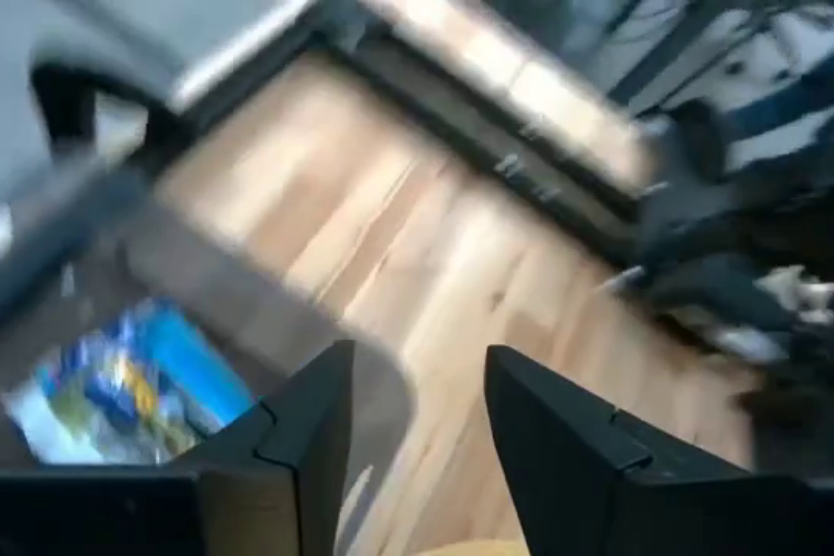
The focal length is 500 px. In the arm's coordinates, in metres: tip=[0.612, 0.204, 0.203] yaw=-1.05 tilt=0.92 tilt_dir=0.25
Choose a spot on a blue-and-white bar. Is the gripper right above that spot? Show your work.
Blue-and-white bar: at (119, 385)
Where the gripper would land: (287, 488)
Error right in the image ≈ -0.086 m
Error up in the image ≈ 0.035 m
Image right, in the arm's axes = (cos(yaw), sin(yaw)) = (cos(-1.05), sin(-1.05)) = (0.498, -0.867)
Image up, in the arm's axes = (-sin(yaw), cos(yaw)) = (0.867, 0.498)
Move = error right × image right + error up × image up = -0.086 × (0.498, -0.867) + 0.035 × (0.867, 0.498) = (-0.012, 0.092) m
New position = tip + move = (0.612, 0.204) + (-0.012, 0.092) = (0.600, 0.296) m
Length of the move = √((-0.012)² + 0.092²) = 0.093 m
Lined up (within 0.02 m)? 0.093 ≥ 0.02, so no
